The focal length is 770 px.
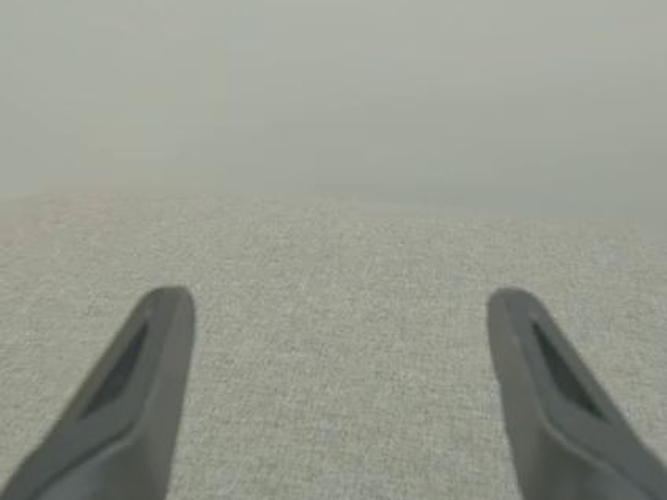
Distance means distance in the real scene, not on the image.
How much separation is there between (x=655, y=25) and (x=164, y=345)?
679mm

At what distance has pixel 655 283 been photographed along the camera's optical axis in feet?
1.202

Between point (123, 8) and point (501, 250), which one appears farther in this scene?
point (123, 8)

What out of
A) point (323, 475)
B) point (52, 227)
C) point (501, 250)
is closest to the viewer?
point (323, 475)

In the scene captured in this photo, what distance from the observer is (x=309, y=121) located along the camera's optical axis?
2.609ft

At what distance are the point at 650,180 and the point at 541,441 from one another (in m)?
0.712

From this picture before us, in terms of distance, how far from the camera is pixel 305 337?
1.076 ft

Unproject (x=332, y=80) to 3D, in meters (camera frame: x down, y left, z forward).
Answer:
(-0.169, 0.000, 0.766)

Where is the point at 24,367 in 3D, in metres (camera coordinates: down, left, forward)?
(0.047, 0.126, 0.321)

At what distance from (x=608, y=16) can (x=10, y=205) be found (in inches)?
20.00

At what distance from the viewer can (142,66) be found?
81.7 centimetres

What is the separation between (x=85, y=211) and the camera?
0.472m

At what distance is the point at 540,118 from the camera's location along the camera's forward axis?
2.387ft

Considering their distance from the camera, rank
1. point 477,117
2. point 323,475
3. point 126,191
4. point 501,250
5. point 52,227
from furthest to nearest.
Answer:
1. point 477,117
2. point 126,191
3. point 52,227
4. point 501,250
5. point 323,475

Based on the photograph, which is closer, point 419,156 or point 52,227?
point 52,227

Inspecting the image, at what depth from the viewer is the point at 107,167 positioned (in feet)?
2.882

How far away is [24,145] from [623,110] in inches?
25.95

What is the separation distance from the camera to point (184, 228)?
440 mm

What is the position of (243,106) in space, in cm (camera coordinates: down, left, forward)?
(-15.1, 9.2, 80.6)

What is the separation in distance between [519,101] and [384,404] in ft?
1.667

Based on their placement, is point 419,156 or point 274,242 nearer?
point 274,242

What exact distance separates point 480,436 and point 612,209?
53.4cm

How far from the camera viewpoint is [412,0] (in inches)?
27.87
